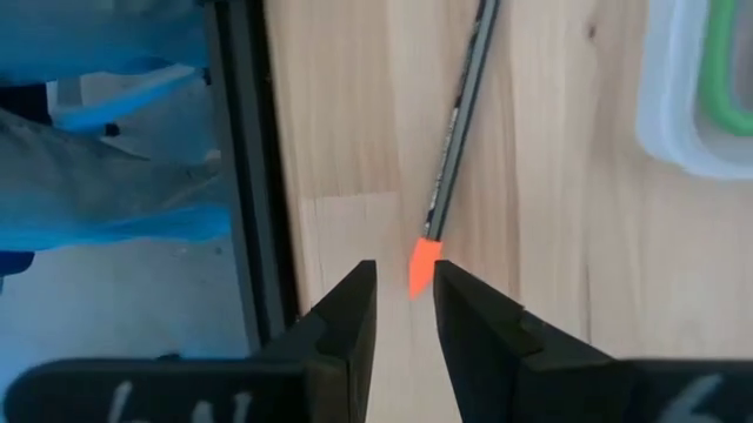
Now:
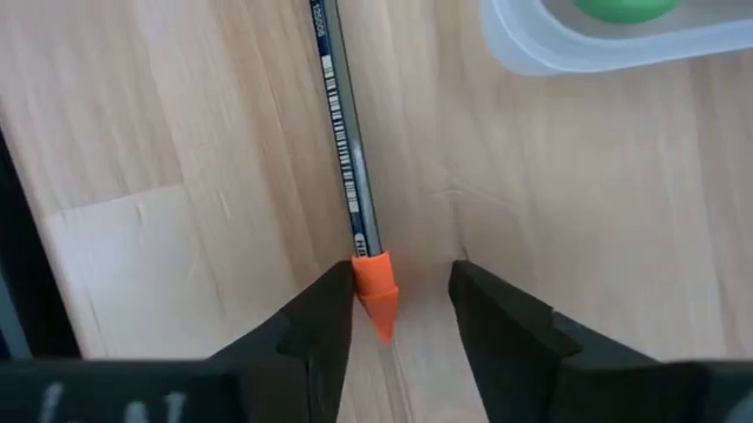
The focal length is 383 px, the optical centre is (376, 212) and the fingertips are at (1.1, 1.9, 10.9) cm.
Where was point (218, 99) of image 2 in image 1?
[437, 142]
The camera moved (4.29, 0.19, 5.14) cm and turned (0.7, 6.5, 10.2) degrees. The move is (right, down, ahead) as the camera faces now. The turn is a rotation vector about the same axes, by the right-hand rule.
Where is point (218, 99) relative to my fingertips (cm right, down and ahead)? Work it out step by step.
Same point in image 1: (437, 142)
Lens distortion: small
With the camera's turn undone = (437, 142) rotated by (-0.7, -6.5, -10.2) degrees = (380, 142)
Disparity in x = 380 − 218 = 162 px
Pixels from centre = 380 − 376 = 4 px
Depth = (focal length × move right − pixels from centre × move ahead) / disparity = (383 × 4.29 − 4 × 5.14) / 162 = (1643.07 − 20.56) / 162 = 1622.51 / 162 = 10.0 cm
Right of the camera = (x − centre x) × depth / focal length = (218 − 376) × 10.0 / 383 = -4.1 cm
Down from the camera = (y − centre y) × depth / focal length = (99 − 212) × 10.0 / 383 = -3.0 cm
From the fingertips = (right, down, depth) − fingertips = (-4.1, -3.0, 10.0) − (1.1, 1.9, 10.9) = (-5.2, -4.9, -0.9) cm
If I closed now, would that point be between the fingertips? no
